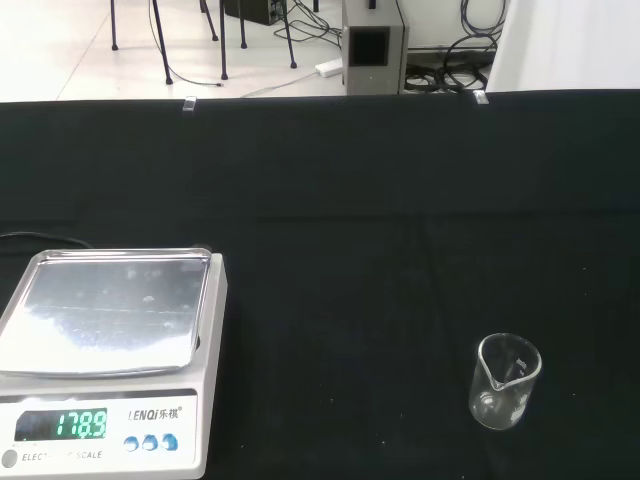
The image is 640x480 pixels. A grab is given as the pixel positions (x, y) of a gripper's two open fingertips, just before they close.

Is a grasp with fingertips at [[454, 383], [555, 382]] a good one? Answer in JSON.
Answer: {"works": true}

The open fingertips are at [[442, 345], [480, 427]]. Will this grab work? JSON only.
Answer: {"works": false, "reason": "slips"}

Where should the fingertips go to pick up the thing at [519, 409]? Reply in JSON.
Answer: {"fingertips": [[461, 362], [545, 392]]}

